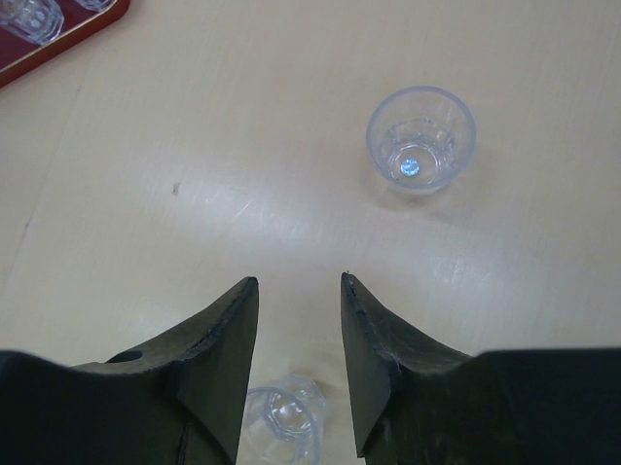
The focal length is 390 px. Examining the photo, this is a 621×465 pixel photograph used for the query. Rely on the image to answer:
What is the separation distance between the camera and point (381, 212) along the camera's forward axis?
0.975ft

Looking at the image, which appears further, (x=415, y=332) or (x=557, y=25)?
(x=557, y=25)

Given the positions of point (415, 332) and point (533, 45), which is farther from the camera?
point (533, 45)

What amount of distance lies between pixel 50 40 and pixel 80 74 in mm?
44

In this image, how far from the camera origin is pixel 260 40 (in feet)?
1.109

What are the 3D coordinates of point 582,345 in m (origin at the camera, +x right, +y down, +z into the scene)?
(0.186, 0.077, 0.258)

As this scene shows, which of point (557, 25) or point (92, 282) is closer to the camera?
point (557, 25)

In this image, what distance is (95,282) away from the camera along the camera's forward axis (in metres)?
0.340

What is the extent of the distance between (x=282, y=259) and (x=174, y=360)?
23.9 centimetres

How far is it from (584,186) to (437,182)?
0.335ft

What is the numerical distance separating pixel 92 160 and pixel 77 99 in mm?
67

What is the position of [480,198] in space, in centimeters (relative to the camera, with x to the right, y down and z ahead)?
(12.6, -2.5, 28.4)

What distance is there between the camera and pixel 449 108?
0.958 ft

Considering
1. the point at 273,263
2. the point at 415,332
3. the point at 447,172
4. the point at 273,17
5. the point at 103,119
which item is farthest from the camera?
the point at 103,119

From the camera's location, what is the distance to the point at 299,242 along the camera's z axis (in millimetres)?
307

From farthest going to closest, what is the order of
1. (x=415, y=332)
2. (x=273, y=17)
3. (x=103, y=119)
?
(x=103, y=119), (x=273, y=17), (x=415, y=332)

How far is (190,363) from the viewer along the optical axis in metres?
0.069

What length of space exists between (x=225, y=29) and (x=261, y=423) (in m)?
0.338

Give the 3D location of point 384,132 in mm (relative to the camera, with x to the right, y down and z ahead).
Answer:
(58, -77, 297)

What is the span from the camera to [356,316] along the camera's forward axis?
3.95 inches

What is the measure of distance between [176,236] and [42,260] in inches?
5.47

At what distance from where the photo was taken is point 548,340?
0.263 metres

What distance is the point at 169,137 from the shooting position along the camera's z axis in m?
0.344
